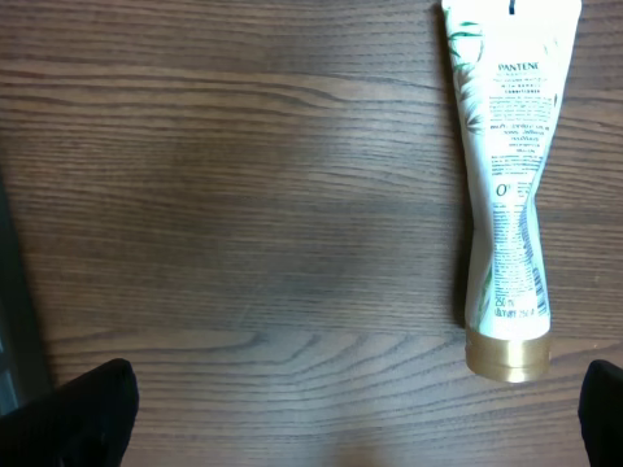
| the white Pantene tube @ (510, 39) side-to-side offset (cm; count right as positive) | 8.4 |
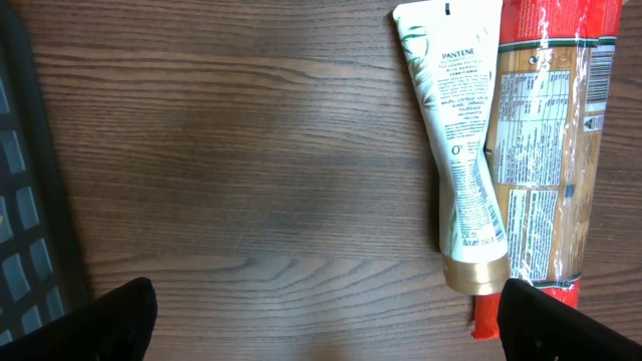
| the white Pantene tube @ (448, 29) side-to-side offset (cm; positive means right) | 8.7 |
